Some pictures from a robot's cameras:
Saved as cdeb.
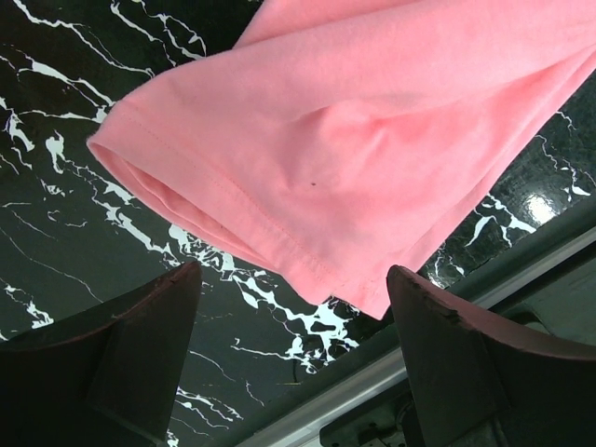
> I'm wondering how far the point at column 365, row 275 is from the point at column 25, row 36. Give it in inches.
8.4 inches
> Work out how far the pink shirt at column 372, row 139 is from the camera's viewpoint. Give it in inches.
7.0 inches
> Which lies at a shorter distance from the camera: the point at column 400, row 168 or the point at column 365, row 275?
The point at column 400, row 168
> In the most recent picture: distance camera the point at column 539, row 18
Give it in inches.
5.3 inches
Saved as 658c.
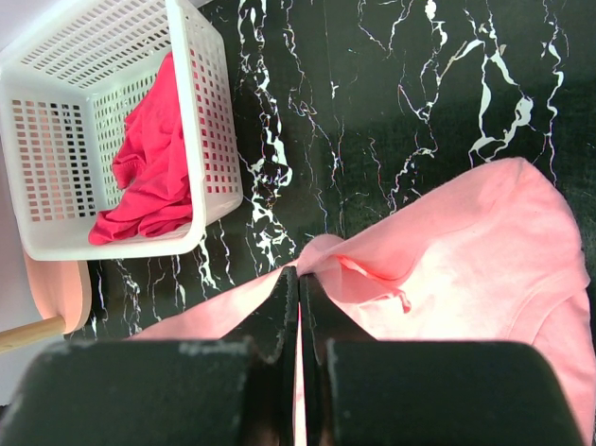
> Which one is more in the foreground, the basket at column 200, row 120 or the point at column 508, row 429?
The point at column 508, row 429
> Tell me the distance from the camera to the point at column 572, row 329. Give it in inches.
10.2 inches
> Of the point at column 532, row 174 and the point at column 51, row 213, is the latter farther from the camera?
Yes
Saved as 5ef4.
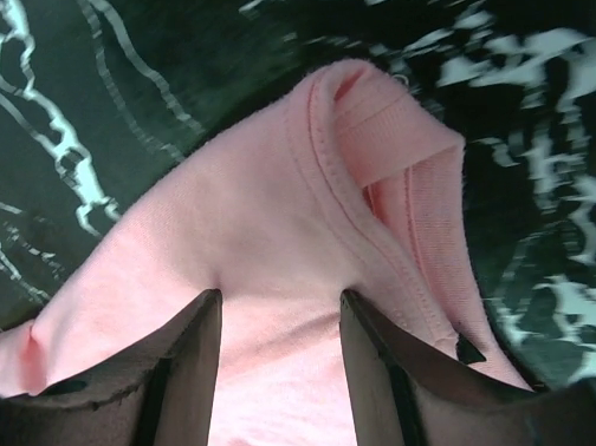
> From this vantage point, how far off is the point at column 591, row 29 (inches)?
3.6 inches
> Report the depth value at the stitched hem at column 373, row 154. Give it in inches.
4.6 inches
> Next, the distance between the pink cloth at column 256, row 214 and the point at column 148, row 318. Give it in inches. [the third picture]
2.7 inches
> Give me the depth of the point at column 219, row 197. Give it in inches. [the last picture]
5.2 inches
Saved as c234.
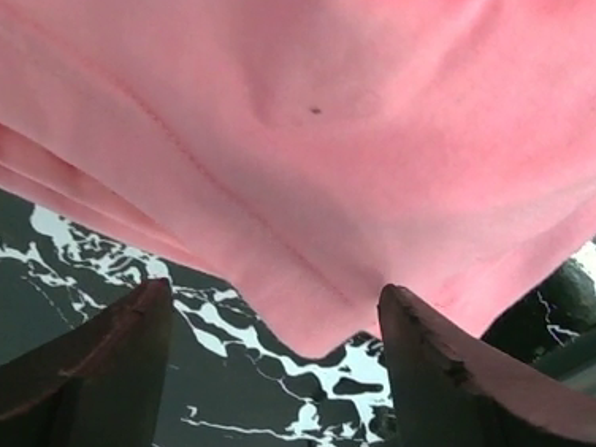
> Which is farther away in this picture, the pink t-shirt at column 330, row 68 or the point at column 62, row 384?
The pink t-shirt at column 330, row 68
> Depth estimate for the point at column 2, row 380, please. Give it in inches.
3.3 inches
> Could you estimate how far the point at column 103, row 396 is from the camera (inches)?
3.7 inches
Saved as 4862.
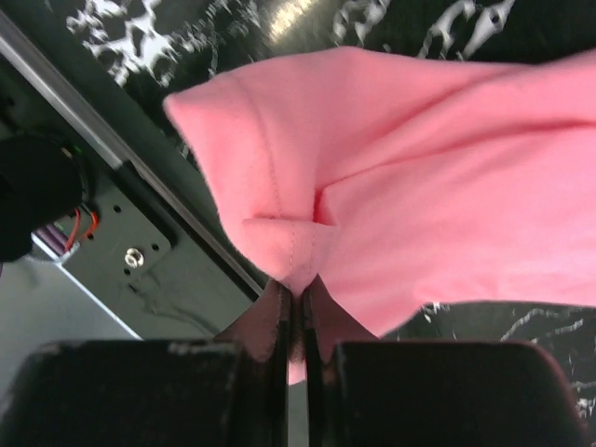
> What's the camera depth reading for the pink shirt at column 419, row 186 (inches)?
8.5 inches
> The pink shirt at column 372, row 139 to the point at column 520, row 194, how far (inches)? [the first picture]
3.9 inches
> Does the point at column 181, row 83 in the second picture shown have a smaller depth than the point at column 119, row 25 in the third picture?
No
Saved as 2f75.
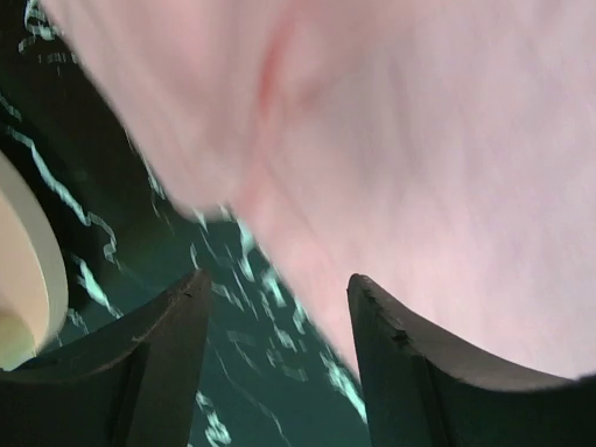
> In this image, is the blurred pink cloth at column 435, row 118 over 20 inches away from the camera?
No
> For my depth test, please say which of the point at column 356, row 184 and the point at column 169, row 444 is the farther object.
The point at column 356, row 184
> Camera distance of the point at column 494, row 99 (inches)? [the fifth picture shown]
7.6 inches
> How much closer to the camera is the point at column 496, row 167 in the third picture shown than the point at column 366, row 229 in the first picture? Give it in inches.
3.2 inches
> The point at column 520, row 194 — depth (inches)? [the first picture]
8.2 inches
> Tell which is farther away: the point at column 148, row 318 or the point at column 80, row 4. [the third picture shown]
The point at column 148, row 318
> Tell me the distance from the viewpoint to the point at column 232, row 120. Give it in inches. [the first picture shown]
6.8 inches
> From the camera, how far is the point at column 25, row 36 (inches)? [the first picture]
6.7 inches
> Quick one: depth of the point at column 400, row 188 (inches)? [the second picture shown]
12.8 inches
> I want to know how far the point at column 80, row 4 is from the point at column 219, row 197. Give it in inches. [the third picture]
2.4 inches
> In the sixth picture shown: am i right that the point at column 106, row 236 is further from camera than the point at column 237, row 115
Yes
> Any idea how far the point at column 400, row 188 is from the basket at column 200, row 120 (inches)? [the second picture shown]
7.4 inches
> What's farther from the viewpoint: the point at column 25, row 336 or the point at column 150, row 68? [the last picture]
The point at column 25, row 336
